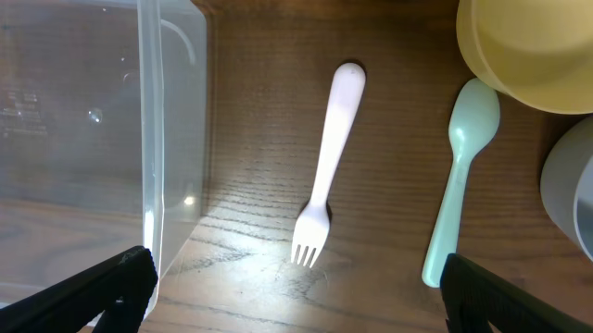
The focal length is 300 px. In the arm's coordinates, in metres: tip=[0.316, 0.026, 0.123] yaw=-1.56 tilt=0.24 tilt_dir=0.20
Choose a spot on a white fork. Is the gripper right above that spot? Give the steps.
White fork: at (311, 228)
Where the gripper would land: (302, 176)
Error right in the picture ≈ 0.008 m
Error up in the picture ≈ -0.037 m
Picture right, in the arm's axes = (cos(yaw), sin(yaw)) = (cos(-1.56), sin(-1.56)) = (0.011, -1.000)
Picture up, in the arm's axes = (-sin(yaw), cos(yaw)) = (1.000, 0.011)
Move = error right · picture right + error up · picture up = 0.008 · (0.011, -1.000) + (-0.037) · (1.000, 0.011) = (-0.037, -0.008) m
New position = tip + move = (0.316, 0.026) + (-0.037, -0.008) = (0.279, 0.018) m
Distance to move = √((-0.037)² + (-0.008)²) = 0.038 m
Lined up (within 0.02 m)? 0.038 ≥ 0.02, so no
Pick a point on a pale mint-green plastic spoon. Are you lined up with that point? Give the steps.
Pale mint-green plastic spoon: at (476, 109)
Where the gripper would land: (302, 176)
Error right in the picture ≈ 0.117 m
Error up in the picture ≈ 0.052 m
Picture right, in the arm's axes = (cos(yaw), sin(yaw)) = (cos(-1.56), sin(-1.56)) = (0.011, -1.000)
Picture up, in the arm's axes = (-sin(yaw), cos(yaw)) = (1.000, 0.011)
Move = error right · picture right + error up · picture up = 0.117 · (0.011, -1.000) + 0.052 · (1.000, 0.011) = (0.053, -0.116) m
New position = tip + move = (0.316, 0.026) + (0.053, -0.116) = (0.369, -0.090) m
Distance to move = √(0.053² + (-0.116)²) = 0.128 m
Lined up (within 0.02 m)? 0.128 ≥ 0.02, so no
